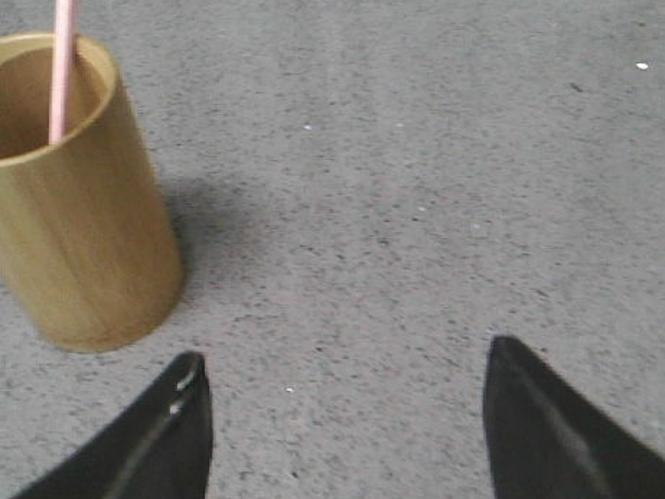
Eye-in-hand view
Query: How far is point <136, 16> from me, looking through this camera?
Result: ~53.6 cm
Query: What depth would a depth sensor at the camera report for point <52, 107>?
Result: ~30.2 cm
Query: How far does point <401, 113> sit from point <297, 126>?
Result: ~6.8 cm
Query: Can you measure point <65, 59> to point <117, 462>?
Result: ~25.0 cm
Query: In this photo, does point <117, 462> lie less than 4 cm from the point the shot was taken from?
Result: no
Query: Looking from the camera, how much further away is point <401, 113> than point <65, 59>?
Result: ~16.4 cm
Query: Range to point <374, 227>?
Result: ~39.5 cm
